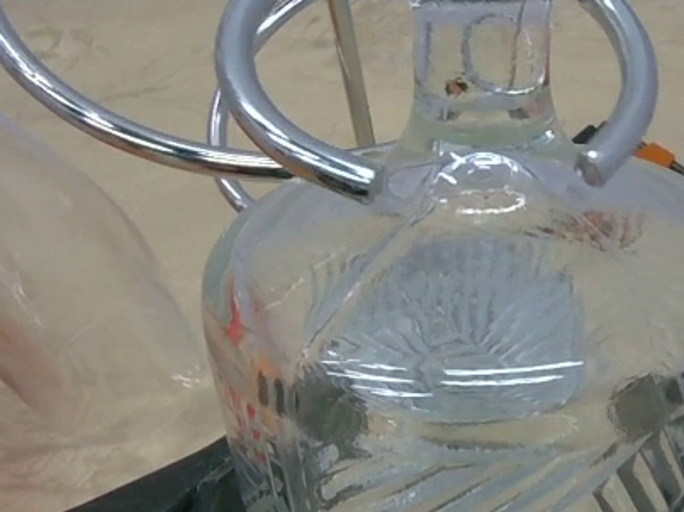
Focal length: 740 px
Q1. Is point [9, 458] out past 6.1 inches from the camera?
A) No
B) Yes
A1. B) Yes

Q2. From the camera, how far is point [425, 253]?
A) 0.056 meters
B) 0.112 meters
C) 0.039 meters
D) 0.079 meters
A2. D) 0.079 meters

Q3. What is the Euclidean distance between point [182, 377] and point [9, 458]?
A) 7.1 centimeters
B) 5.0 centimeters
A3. A) 7.1 centimeters

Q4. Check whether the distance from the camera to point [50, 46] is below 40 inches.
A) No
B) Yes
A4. B) Yes

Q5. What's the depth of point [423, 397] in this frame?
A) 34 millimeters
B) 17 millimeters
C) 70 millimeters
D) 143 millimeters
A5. C) 70 millimeters

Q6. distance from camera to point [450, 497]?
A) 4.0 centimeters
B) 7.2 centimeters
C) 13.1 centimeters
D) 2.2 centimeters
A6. B) 7.2 centimeters

